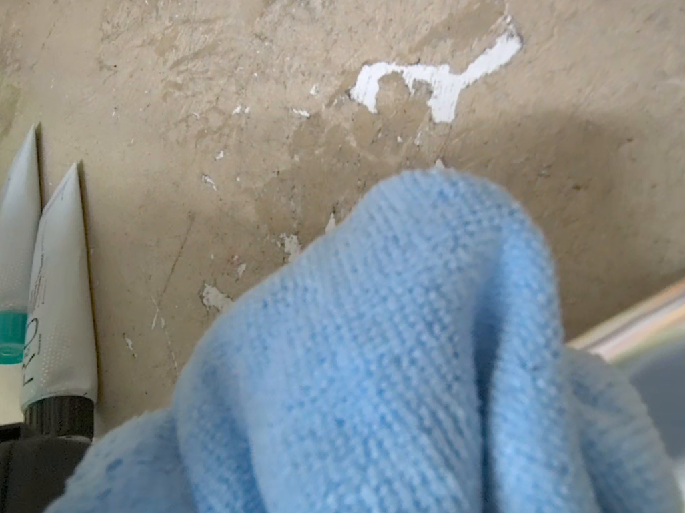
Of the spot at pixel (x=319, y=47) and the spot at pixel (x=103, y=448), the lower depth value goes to the spot at pixel (x=103, y=448).
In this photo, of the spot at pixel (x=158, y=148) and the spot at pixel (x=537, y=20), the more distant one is the spot at pixel (x=158, y=148).
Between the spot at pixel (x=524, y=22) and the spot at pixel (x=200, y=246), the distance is sixteen centimetres.
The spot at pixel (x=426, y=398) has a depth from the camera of six centimetres.
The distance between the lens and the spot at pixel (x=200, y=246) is twenty-two centimetres.
